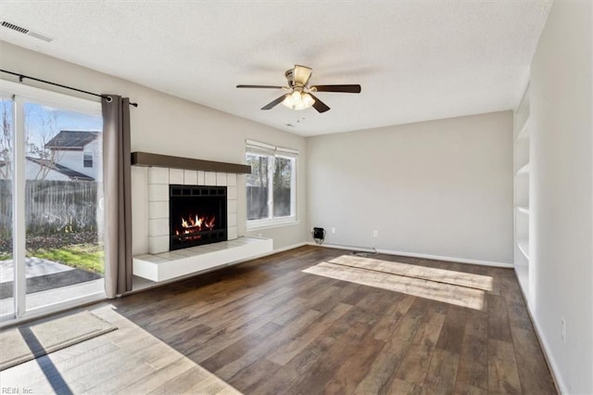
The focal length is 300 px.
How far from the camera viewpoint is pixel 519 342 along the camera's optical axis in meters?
2.42

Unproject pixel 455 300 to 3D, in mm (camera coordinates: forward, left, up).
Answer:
(3348, -1778, -1156)

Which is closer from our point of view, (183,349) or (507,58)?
(183,349)

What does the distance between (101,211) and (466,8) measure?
3977 mm

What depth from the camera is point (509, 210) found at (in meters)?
4.75

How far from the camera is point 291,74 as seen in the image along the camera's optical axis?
3021 millimetres

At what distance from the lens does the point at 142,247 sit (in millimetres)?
3781

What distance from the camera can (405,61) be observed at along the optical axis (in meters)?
3.02

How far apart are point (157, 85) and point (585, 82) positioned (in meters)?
3.96

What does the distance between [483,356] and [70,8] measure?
13.0ft

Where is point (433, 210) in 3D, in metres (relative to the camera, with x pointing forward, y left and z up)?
(5.36, -2.45, -0.24)

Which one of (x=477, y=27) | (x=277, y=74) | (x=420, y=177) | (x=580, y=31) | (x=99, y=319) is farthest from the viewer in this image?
(x=420, y=177)

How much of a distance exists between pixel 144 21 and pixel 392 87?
2767mm

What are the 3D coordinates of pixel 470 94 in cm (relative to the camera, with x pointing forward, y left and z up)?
(399, -232, 138)

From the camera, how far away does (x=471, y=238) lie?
199 inches

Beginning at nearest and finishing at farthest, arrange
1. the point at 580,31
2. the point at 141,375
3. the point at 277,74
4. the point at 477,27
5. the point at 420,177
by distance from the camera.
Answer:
the point at 580,31, the point at 141,375, the point at 477,27, the point at 277,74, the point at 420,177

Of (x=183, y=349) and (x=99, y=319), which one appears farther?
(x=99, y=319)

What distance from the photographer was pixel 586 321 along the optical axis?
1.45 meters

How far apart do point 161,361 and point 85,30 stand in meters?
2.69

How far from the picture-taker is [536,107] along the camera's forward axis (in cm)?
267

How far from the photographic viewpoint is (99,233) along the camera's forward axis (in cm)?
341

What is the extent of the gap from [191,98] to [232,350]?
334cm

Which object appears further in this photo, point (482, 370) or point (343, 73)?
point (343, 73)
